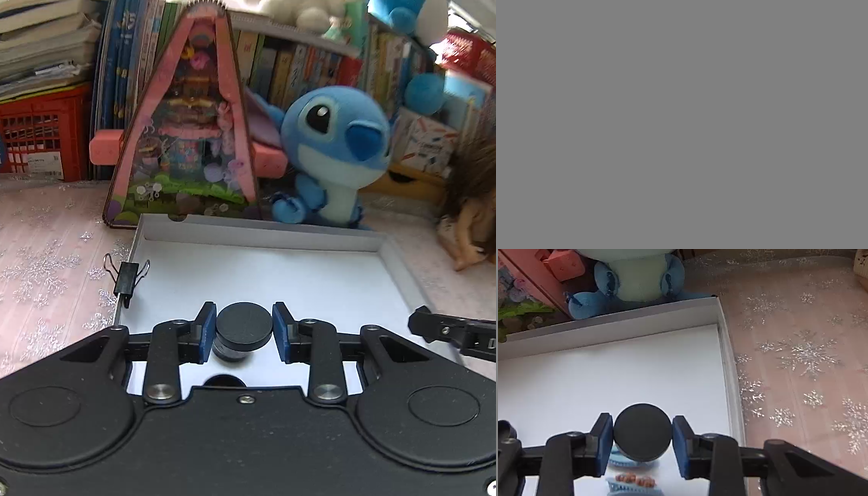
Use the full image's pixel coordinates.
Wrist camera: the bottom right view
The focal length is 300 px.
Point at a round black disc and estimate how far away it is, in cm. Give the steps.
Pixel: (643, 435)
Endpoints: (643, 403), (643, 461)
Size in pixels = 461 − 403 = 58 px
Physical size ≈ 2.7 cm
Depth = focal length × physical size / size in pixels = 300 × 2.7 / 58 = 14.0 cm
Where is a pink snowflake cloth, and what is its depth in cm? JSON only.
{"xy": [846, 374], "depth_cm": 20.9}
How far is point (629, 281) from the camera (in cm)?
29.9
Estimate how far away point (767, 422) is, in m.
0.206
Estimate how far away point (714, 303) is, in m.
0.279
